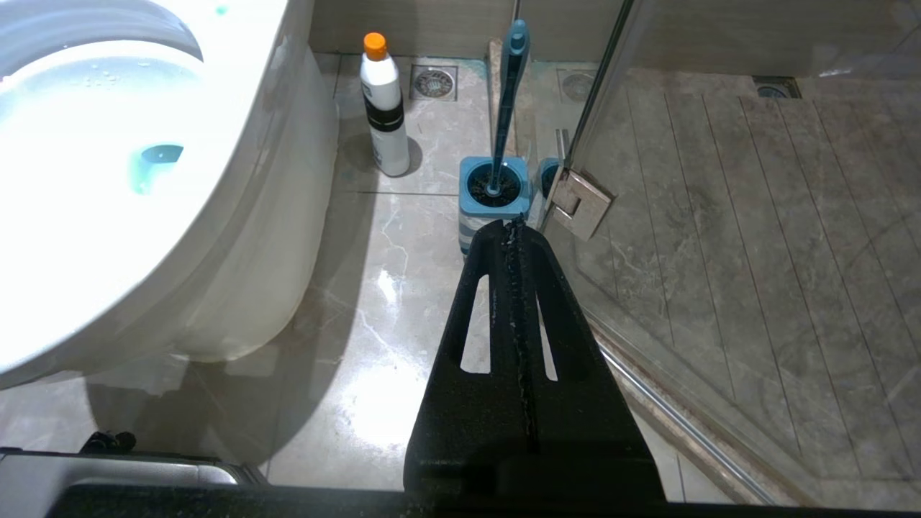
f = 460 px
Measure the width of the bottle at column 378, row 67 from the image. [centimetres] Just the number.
5.4
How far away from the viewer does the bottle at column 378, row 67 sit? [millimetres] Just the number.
653
